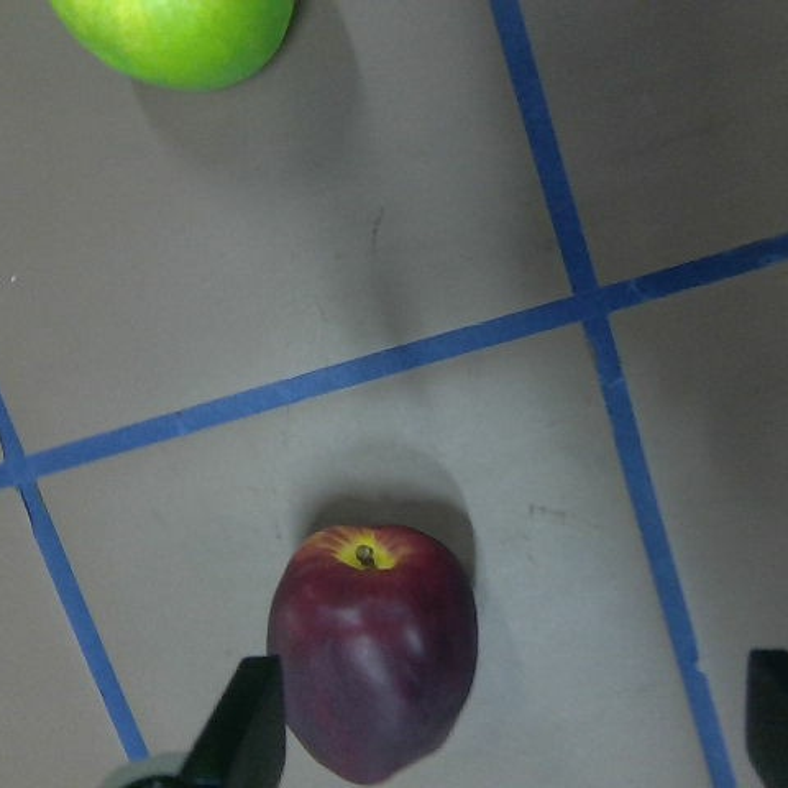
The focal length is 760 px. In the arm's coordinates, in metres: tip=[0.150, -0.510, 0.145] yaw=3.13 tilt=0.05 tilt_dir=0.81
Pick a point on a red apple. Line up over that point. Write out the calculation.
Red apple: at (371, 623)
Going straight down, the gripper lands at: (497, 489)
Gap right in the image: about -0.042 m
Gap up in the image: about -0.024 m
Image right, in the arm's axes = (cos(yaw), sin(yaw)) = (cos(3.13), sin(3.13)) = (-1.000, 0.012)
Image up, in the arm's axes = (-sin(yaw), cos(yaw)) = (-0.012, -1.000)
Move = gap right * image right + gap up * image up = -0.042 * (-1.000, 0.012) + (-0.024) * (-0.012, -1.000) = (0.042, 0.023) m
New position = tip + move = (0.150, -0.510) + (0.042, 0.023) = (0.192, -0.487) m
Distance to move = sqrt(0.042^2 + 0.023^2) = 0.048 m
Lined up before moving (within 0.02 m)? 0.048 >= 0.02, so no
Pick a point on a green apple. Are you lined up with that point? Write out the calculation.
Green apple: at (186, 45)
Going straight down, the gripper lands at: (497, 489)
Gap right in the image: about -0.090 m
Gap up in the image: about 0.152 m
Image right, in the arm's axes = (cos(yaw), sin(yaw)) = (cos(3.13), sin(3.13)) = (-1.000, 0.012)
Image up, in the arm's axes = (-sin(yaw), cos(yaw)) = (-0.012, -1.000)
Move = gap right * image right + gap up * image up = -0.090 * (-1.000, 0.012) + 0.152 * (-0.012, -1.000) = (0.088, -0.153) m
New position = tip + move = (0.150, -0.510) + (0.088, -0.153) = (0.238, -0.663) m
Distance to move = sqrt(0.088^2 + (-0.153)^2) = 0.177 m
Lined up (within 0.02 m)? 0.177 >= 0.02, so no
